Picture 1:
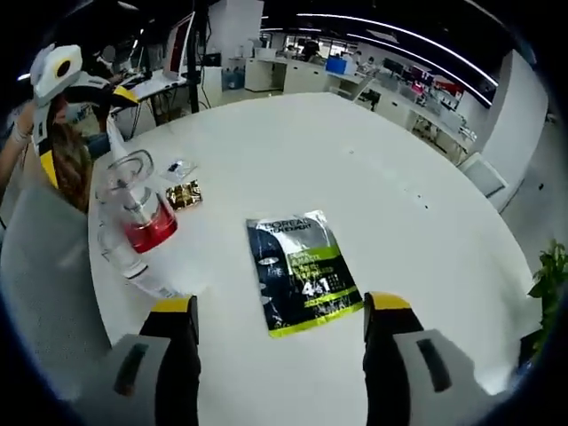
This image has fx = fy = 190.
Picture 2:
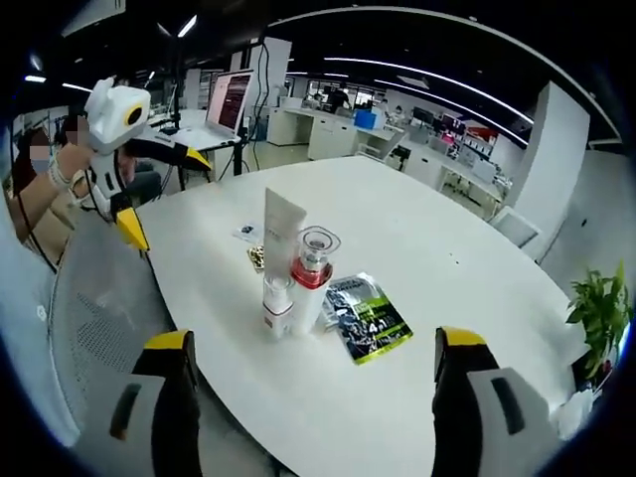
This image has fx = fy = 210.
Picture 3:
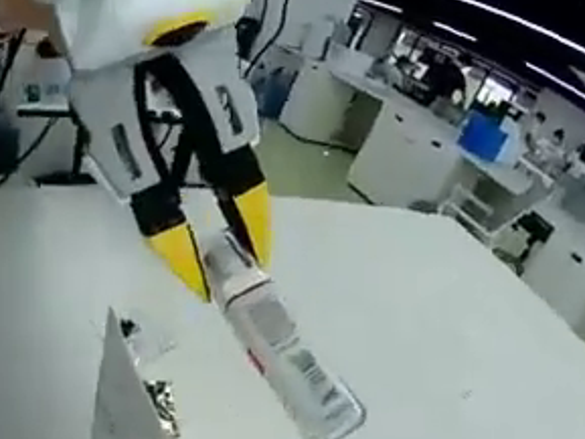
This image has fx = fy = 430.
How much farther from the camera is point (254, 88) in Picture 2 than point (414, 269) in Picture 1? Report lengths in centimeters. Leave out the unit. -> 293.3
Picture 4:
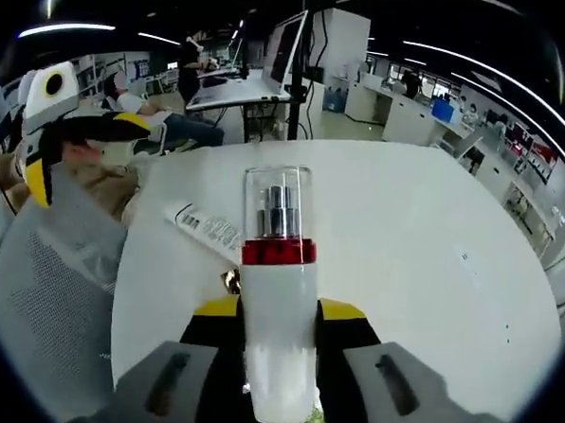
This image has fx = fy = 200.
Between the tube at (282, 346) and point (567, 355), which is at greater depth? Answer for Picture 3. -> point (567, 355)
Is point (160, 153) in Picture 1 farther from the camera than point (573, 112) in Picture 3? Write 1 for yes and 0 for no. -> 0
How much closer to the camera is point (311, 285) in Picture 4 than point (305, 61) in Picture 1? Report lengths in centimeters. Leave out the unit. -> 284.9
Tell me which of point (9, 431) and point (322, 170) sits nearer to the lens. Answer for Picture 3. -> point (9, 431)
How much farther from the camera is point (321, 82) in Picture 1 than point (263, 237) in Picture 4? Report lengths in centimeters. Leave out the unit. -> 193.2
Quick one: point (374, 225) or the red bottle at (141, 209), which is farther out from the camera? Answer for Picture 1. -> point (374, 225)
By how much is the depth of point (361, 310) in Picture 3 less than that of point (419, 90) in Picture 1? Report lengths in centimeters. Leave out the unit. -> 199.2
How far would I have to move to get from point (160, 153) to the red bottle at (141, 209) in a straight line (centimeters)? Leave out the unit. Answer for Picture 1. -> 37.1
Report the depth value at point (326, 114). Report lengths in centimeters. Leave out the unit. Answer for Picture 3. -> 373.0
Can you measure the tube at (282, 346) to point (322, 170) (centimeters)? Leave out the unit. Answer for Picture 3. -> 311.4
